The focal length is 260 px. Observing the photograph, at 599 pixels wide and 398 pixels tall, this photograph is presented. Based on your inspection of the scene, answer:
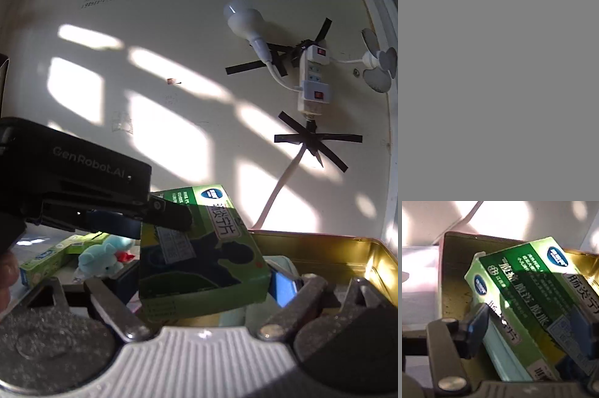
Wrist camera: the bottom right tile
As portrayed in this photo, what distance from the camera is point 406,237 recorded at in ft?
1.408

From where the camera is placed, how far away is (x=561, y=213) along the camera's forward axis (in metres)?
0.566

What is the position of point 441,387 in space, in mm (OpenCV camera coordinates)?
(-16, 24, 66)

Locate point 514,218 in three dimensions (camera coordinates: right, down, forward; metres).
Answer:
(0.027, -0.165, 0.511)

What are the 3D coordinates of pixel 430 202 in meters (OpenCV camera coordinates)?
(-0.120, -0.157, 0.403)

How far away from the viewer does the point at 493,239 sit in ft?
1.282

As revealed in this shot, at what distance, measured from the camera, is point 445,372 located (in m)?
0.071

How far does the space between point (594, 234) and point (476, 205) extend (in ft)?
1.169

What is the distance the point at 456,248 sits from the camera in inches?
14.97

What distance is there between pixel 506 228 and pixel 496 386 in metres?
0.487

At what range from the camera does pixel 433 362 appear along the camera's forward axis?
0.075 metres

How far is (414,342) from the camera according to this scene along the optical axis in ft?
0.313

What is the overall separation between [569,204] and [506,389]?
1.868 feet

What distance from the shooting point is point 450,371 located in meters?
0.071

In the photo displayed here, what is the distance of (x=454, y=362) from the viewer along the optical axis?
0.076 meters
